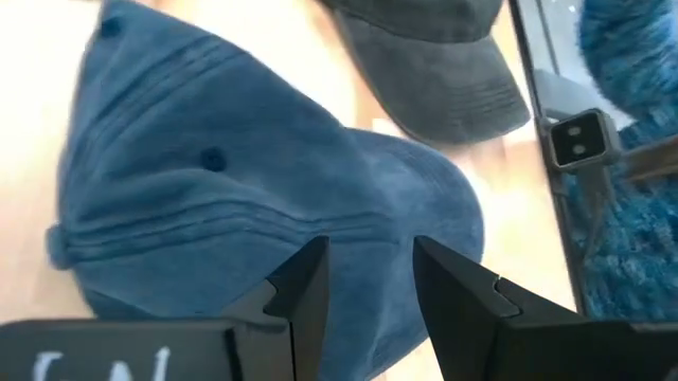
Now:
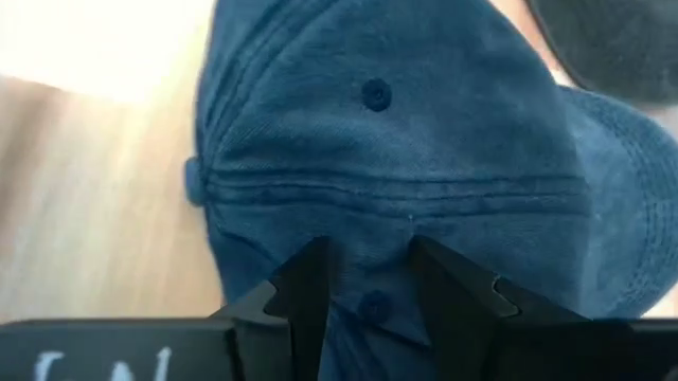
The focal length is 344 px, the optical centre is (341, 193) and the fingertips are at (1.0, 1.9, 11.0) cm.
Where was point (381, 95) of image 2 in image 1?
[218, 160]
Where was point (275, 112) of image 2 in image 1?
[123, 178]
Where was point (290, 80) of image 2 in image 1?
[134, 153]
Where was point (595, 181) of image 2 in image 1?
[402, 213]
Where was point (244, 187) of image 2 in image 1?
[104, 243]
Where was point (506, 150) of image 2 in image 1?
[325, 202]
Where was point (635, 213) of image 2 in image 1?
[432, 232]
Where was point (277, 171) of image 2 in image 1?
[133, 224]
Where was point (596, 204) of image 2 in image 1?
[402, 230]
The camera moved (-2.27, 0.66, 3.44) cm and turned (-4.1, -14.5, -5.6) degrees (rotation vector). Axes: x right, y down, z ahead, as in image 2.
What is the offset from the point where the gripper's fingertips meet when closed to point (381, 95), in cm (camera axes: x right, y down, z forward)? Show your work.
Same point in image 1: (218, 160)
Lens distortion: small
Corrected for the turn = (218, 160) rotated by (4.1, 14.5, 5.6) degrees = (314, 130)
Disparity in x = 314 - 381 = -67 px
Pixels from centre = 314 - 341 = -27 px
Depth = (focal length * move right - pixels from centre * move ahead) / disparity = (344 * (-2.27) - (-27) * 3.44) / (-67) = (-780.88 - (-92.88)) / (-67) = -688 / (-67) = 10.3 cm
Right of the camera = (x - centre x) * depth / focal length = (381 - 341) * 10.3 / 344 = 1.2 cm
Down from the camera = (y - centre y) * depth / focal length = (95 - 193) * 10.3 / 344 = -2.9 cm
Offset = (right, down, depth) - fingertips = (1.2, -2.9, 10.3) - (1.0, 1.9, 11.0) = (0.2, -4.8, -0.7) cm
Between the fingers? no
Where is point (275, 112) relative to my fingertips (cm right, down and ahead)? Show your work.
Same point in image 1: (123, 178)
Lens distortion: small
Corrected for the turn = (123, 178) rotated by (4.1, 14.5, 5.6) degrees = (232, 141)
Disparity in x = 232 - 275 = -43 px
Pixels from centre = 232 - 341 = -109 px
Depth = (focal length * move right - pixels from centre * move ahead) / disparity = (344 * (-2.27) - (-109) * 3.44) / (-43) = (-780.88 - (-374.96)) / (-43) = -405.92 / (-43) = 9.4 cm
Right of the camera = (x - centre x) * depth / focal length = (275 - 341) * 9.4 / 344 = -1.8 cm
Down from the camera = (y - centre y) * depth / focal length = (112 - 193) * 9.4 / 344 = -2.2 cm
Offset = (right, down, depth) - fingertips = (-1.8, -2.2, 9.4) - (1.0, 1.9, 11.0) = (-2.8, -4.1, -1.6) cm
Between the fingers? no
